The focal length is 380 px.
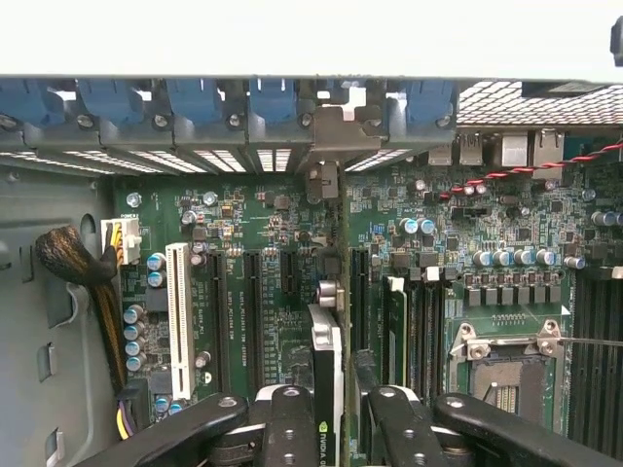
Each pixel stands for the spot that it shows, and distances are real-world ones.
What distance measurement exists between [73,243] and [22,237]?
0.018 metres

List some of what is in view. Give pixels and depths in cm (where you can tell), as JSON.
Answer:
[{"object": "motherboard", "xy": [438, 218], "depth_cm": 23.0}, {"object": "gpu", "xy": [328, 390]}]

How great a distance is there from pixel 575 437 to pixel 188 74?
31.1cm

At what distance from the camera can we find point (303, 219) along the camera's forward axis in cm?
22.3

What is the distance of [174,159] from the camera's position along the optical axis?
14.5 centimetres

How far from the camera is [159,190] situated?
21.5 cm

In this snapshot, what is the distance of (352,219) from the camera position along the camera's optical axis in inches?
8.88

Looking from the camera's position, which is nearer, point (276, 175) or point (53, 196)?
point (53, 196)

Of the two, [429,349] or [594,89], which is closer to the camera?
[594,89]

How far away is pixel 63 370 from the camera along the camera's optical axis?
173mm

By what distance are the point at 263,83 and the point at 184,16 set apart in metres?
0.030

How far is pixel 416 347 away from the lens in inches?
9.15

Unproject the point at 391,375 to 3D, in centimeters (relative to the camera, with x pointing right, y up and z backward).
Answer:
(4.8, -8.2, -22.7)

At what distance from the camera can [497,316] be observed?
238 millimetres

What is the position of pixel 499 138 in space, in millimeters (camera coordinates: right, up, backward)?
(101, 53, -203)

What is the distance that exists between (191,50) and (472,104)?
0.404 feet

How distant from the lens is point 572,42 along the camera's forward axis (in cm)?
7.4

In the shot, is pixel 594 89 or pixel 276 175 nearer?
pixel 594 89
